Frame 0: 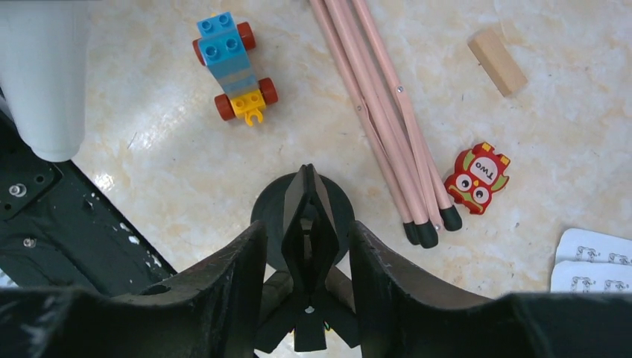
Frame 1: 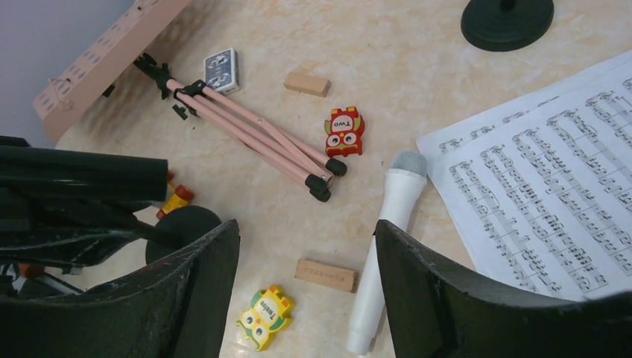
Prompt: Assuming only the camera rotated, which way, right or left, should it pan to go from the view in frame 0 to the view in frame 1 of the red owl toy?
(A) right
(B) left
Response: A

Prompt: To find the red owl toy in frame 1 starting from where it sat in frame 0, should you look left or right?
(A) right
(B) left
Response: B

